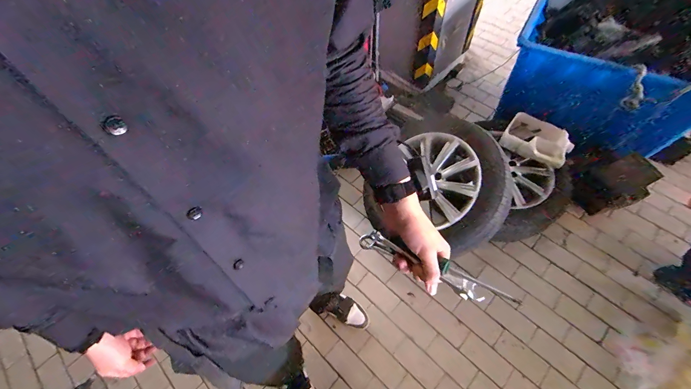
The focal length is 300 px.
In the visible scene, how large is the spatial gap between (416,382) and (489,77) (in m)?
1.881

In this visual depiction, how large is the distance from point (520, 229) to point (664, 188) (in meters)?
0.828

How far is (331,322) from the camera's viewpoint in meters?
1.336

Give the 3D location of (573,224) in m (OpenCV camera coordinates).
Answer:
(1.142, 0.150, 1.481)

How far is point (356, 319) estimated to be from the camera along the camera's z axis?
1.286m

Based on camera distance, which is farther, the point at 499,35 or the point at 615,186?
the point at 499,35

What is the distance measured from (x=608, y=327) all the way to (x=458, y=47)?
1481 millimetres

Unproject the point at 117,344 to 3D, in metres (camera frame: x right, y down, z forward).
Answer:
(-0.404, 0.266, 0.524)

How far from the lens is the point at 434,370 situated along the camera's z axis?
123.3 cm

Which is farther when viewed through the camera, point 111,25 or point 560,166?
point 560,166

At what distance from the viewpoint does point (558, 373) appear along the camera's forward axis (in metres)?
1.210

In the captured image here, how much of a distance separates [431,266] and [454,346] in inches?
42.15

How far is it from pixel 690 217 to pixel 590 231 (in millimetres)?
440

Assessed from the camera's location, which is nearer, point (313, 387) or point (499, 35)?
point (313, 387)

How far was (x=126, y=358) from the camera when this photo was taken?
0.533 m

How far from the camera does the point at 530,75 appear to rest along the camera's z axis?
1.334 metres

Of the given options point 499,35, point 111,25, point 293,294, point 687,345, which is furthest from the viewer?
point 499,35

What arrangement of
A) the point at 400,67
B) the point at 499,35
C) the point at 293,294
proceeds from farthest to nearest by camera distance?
1. the point at 499,35
2. the point at 400,67
3. the point at 293,294

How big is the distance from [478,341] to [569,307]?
18.26 inches

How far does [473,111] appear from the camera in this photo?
183.2 cm

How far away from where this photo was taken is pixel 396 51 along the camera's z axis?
1.849 m

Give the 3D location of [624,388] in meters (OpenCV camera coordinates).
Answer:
(1.087, 0.755, 1.152)

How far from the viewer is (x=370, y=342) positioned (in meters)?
1.305
